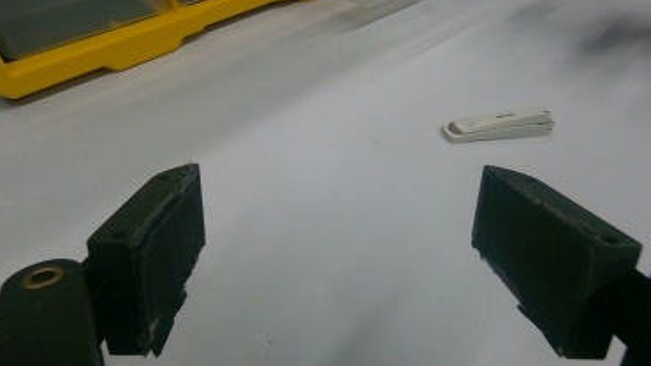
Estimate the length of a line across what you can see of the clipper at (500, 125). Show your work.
Real size ≈ 7.3 cm
Opposite edges: (442, 132), (552, 120)
Size in the image = sqrt((552 - 442)^2 + (132 - 120)^2) = 111 px
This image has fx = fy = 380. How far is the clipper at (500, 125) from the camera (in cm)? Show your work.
Depth = focal length * real size / size in the image = 380 * 7.3 / 111 = 25.0 cm
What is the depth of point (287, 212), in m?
0.200
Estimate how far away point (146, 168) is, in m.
0.218
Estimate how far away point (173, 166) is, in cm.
22.0
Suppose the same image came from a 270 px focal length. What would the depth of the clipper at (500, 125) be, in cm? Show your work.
Depth = focal length * real size / size in the image = 270 * 7.3 / 111 = 17.8 cm
